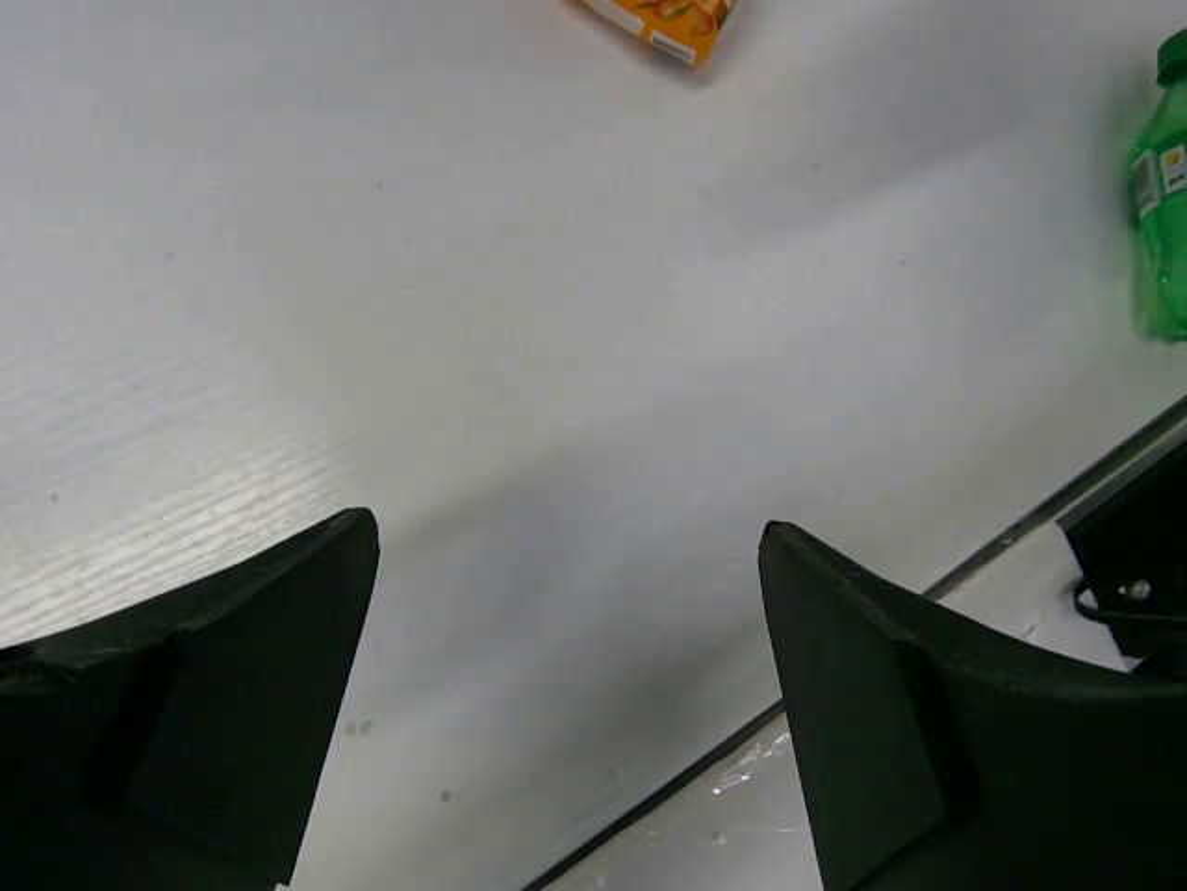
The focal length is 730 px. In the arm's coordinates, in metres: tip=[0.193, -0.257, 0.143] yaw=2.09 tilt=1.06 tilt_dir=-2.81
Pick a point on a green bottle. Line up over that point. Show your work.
Green bottle: pixel (1169, 268)
Spot straight below the gripper: (466, 545)
Offset right in the picture ≈ 0.349 m
Offset up in the picture ≈ 0.147 m
Picture right, in the arm's axes = (cos(yaw), sin(yaw)) = (cos(2.09), sin(2.09)) = (-0.496, 0.868)
Picture up, in the arm's axes = (-sin(yaw), cos(yaw)) = (-0.868, -0.496)
Move = offset right · picture right + offset up · picture up = 0.349 · (-0.496, 0.868) + 0.147 · (-0.868, -0.496) = (-0.301, 0.230) m
Goal = tip + move = (0.193, -0.257) + (-0.301, 0.230) = (-0.108, -0.027) m
Distance to move = √((-0.301)² + 0.230²) = 0.379 m
Lined up before moving (within 0.02 m)? 0.379 ≥ 0.02, so no
